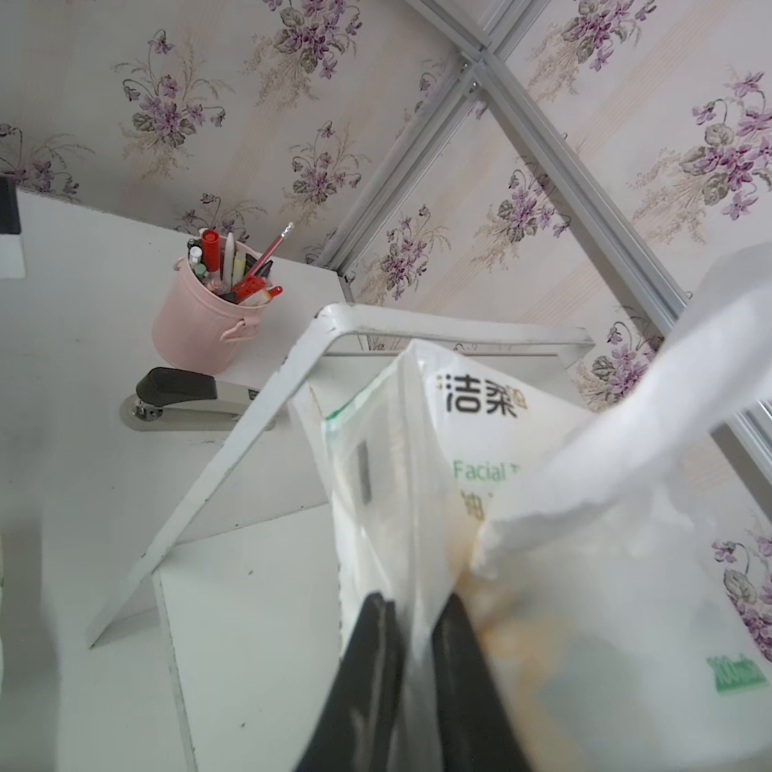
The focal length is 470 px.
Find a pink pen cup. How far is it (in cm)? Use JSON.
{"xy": [201, 327], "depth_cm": 48.4}
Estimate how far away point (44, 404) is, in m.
0.417
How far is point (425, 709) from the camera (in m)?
0.074
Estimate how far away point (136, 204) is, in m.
0.650
